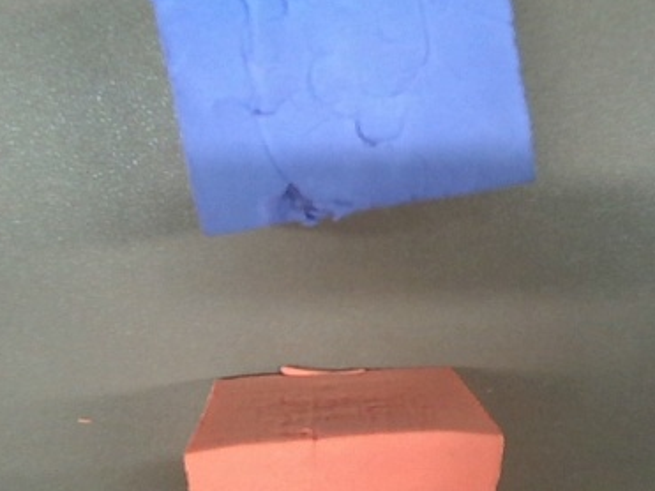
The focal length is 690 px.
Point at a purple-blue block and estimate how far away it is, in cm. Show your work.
Pixel: (334, 6)
Edge pixels: (166, 62), (511, 13)
Apparent span = √((511 - 166)² + (62 - 13)²) = 348 px
True span ≈ 6.0 cm
Distance from the camera = focal length × true span / apparent span = 690 × 6.0 / 348 = 11.9 cm
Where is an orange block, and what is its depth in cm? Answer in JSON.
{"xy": [341, 486], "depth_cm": 13.0}
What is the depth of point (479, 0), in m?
0.118
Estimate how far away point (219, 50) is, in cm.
11.6
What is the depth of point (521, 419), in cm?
19.4
